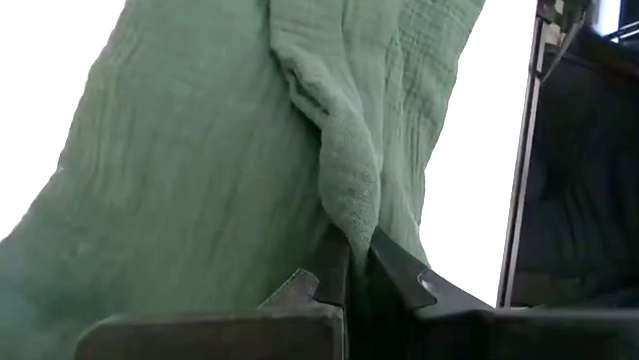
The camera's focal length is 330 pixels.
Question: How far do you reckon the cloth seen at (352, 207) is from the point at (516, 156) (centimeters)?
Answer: 23.3

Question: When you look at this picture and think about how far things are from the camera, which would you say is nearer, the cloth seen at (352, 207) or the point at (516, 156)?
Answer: cloth seen at (352, 207)

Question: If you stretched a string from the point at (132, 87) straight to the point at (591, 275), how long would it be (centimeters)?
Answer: 78.4

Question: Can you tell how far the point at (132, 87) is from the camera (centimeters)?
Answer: 13.4

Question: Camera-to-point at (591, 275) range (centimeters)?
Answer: 60.9

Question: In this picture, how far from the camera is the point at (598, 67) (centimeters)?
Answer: 66.4

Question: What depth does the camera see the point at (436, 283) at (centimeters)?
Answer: 6.6

